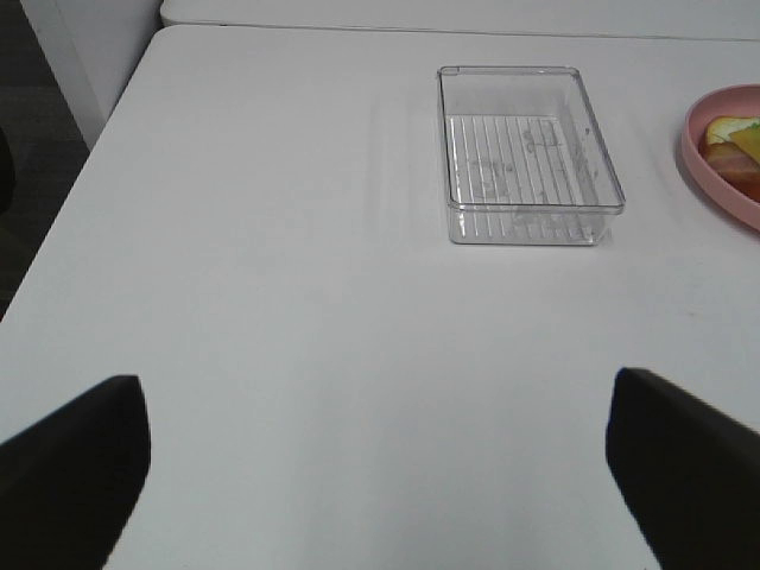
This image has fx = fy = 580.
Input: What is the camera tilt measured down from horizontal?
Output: 52°.
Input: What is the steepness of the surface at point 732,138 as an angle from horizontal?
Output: 18°.
